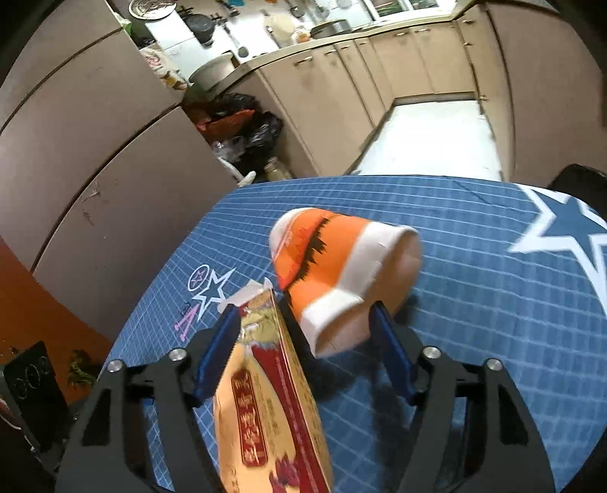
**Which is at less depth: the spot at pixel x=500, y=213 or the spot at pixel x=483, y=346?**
The spot at pixel x=483, y=346.

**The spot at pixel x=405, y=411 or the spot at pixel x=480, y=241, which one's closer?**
The spot at pixel x=405, y=411.

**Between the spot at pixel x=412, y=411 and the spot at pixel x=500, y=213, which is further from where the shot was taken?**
The spot at pixel x=500, y=213.

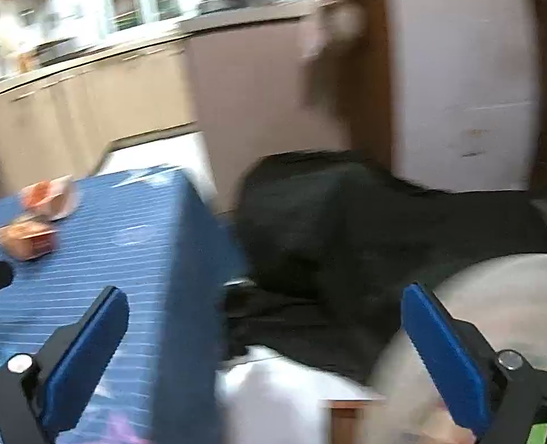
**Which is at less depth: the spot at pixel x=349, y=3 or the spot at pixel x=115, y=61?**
The spot at pixel x=349, y=3.

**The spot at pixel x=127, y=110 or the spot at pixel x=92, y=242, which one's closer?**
The spot at pixel x=92, y=242.

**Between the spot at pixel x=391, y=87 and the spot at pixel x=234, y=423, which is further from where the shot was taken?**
The spot at pixel x=391, y=87.

